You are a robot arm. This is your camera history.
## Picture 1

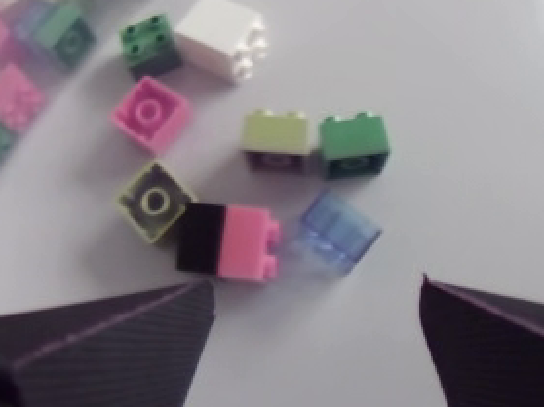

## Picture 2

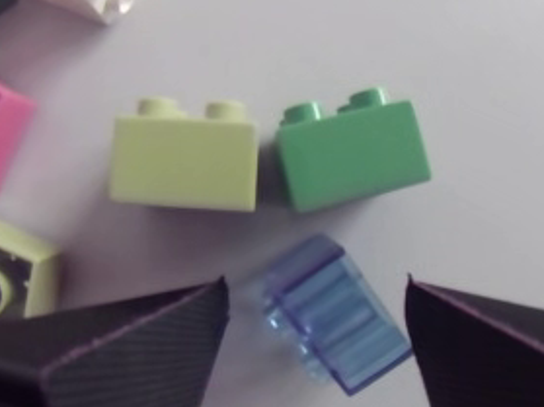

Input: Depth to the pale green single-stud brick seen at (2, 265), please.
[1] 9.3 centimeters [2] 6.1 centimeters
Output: [1]
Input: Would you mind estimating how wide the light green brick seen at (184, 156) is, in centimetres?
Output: 2.0 centimeters
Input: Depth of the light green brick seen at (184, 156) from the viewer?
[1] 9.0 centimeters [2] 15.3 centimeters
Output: [1]
